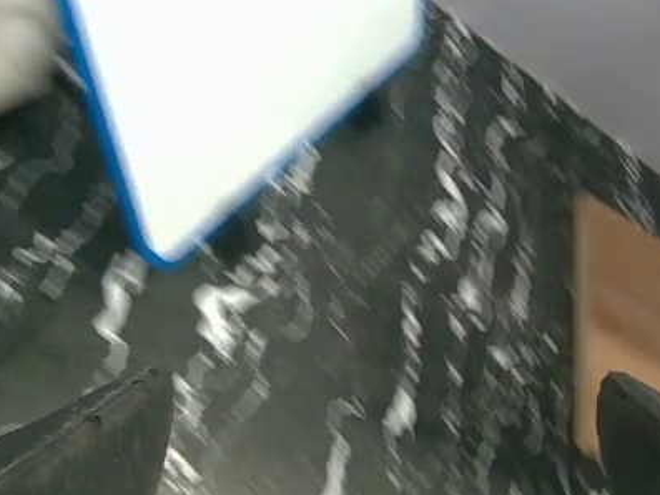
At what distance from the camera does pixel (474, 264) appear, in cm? 51.5cm.
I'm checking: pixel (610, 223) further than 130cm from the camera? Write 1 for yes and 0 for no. 0
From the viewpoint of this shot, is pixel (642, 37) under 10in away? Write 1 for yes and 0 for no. 0
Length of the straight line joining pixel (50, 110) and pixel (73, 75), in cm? 2.4cm.
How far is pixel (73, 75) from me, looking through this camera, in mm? 402mm.
